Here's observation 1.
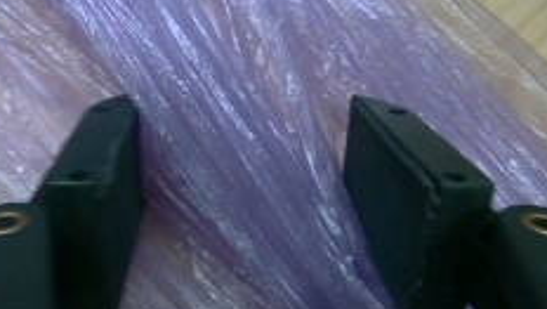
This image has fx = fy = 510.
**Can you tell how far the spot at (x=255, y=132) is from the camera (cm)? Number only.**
10.1

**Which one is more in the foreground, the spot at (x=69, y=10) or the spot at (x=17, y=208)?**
spot at (x=17, y=208)

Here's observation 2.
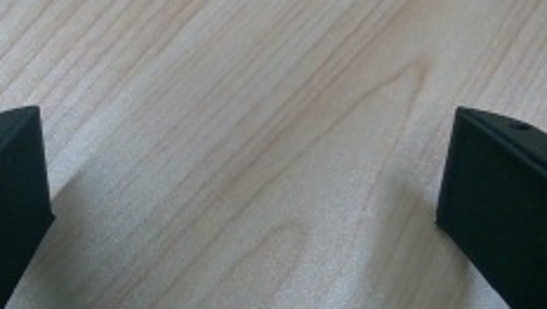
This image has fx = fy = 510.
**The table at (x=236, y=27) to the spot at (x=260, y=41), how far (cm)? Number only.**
0.7

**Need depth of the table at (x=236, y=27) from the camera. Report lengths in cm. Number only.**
12.2

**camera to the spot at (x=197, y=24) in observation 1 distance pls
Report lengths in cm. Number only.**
10.8

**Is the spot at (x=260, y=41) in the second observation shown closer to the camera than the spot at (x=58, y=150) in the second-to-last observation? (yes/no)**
No.

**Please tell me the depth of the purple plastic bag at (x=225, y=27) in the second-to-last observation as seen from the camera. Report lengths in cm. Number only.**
11.0

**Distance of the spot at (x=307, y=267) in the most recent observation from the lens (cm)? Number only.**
10.2

